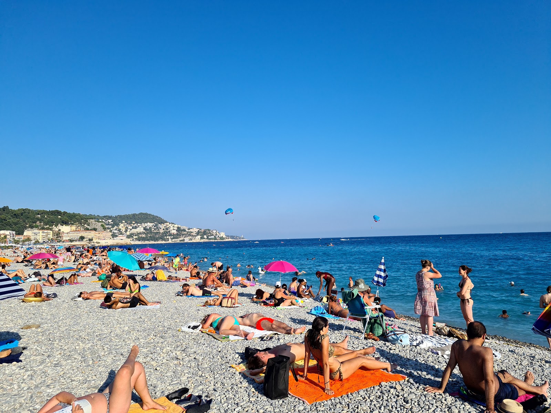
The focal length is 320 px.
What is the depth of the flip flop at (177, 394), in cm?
449.6
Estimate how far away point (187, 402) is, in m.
4.367
